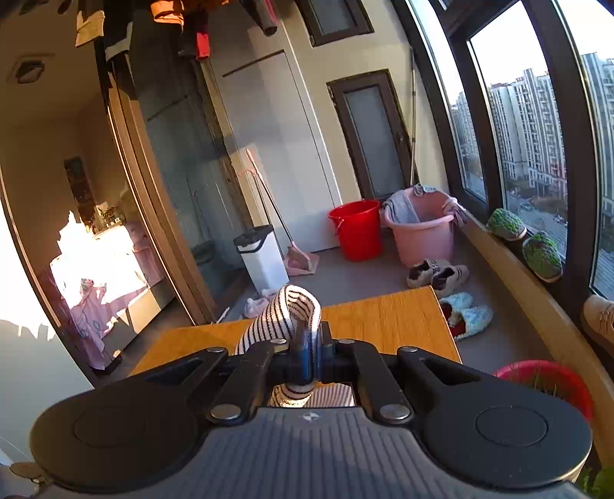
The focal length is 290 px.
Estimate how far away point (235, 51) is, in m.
1.581
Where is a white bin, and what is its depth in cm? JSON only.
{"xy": [259, 248], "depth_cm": 159.1}
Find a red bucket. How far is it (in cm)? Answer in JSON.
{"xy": [357, 220], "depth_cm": 164.9}
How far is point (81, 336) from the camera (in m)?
1.117
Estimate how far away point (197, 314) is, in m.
1.415
